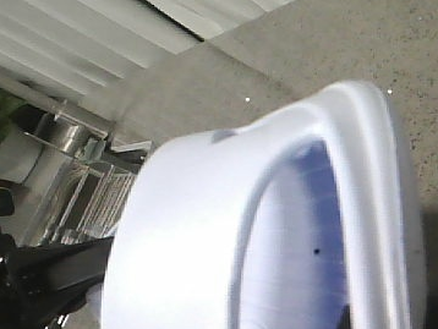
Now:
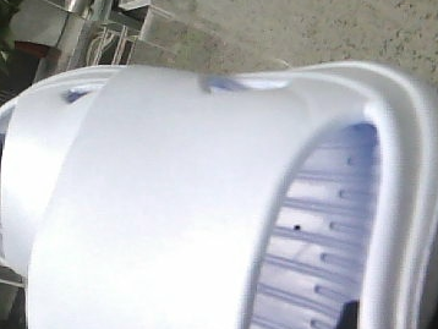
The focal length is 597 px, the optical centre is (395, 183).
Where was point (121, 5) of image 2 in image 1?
[113, 148]
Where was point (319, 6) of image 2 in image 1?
hidden
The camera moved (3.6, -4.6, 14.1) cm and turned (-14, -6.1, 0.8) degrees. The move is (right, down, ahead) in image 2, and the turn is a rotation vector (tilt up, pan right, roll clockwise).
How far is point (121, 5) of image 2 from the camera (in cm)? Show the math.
Same point in image 1: (113, 148)
Lens distortion: small
Corrected for the turn = (113, 148) rotated by (14, 6.1, -0.8) degrees = (176, 5)
Parallax in x = 176 - 121 = 55 px
Pixels from centre = 176 - 395 = -219 px
Depth = (focal length * move right - pixels from centre * move ahead) / parallax = (597 * 3.6 - (-219) * 14.1) / 55 = (2149.2 - (-3087.9)) / 55 = 5237.1 / 55 = 95.2 cm
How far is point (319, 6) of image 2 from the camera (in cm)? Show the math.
Same point in image 1: hidden, so can't triangulate
Depth by eye ≈ 36.1 cm
